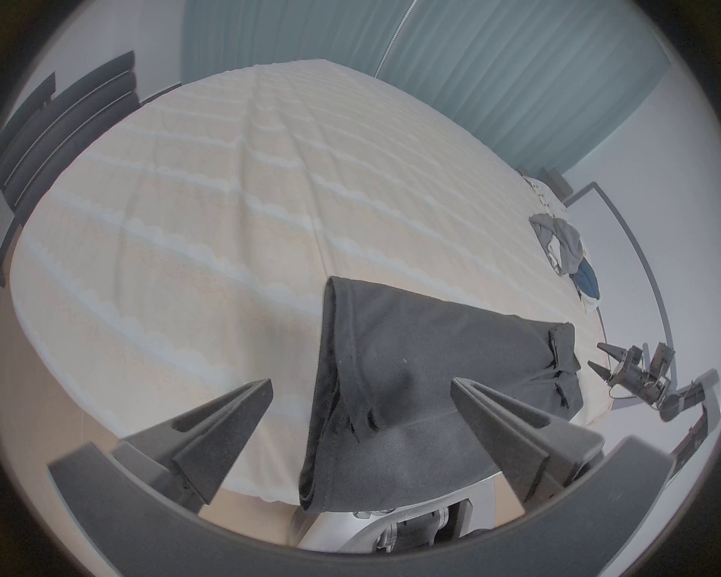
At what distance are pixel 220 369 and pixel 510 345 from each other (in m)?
0.307

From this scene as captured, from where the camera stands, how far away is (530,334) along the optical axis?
242mm

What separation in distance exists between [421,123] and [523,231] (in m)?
0.470

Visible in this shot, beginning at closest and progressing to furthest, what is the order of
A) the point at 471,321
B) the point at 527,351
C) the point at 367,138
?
the point at 471,321 → the point at 527,351 → the point at 367,138

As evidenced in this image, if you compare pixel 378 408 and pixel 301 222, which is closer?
pixel 378 408

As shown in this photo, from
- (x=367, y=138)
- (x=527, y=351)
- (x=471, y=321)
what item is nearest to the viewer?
(x=471, y=321)

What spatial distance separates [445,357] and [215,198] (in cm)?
26.1

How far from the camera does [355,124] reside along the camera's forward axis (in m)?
0.310

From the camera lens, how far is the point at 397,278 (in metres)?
0.195

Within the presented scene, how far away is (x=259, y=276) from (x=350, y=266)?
80 millimetres

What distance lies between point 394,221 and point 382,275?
0.081 metres

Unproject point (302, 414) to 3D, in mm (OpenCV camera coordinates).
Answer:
(-39, 86, 116)

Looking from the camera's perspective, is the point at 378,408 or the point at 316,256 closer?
the point at 378,408

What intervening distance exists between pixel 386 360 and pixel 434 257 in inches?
5.85

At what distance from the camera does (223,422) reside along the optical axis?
5.2 centimetres

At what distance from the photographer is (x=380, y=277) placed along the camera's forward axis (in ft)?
0.615

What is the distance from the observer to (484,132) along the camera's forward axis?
3.329ft

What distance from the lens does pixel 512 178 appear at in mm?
760

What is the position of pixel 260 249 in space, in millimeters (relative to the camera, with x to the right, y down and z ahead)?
(-83, -33, 151)

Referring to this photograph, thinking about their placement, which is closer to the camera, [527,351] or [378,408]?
[378,408]

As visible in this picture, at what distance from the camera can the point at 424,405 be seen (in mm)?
136

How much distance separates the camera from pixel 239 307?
0.415ft

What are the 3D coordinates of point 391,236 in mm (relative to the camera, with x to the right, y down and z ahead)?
(37, -60, 215)
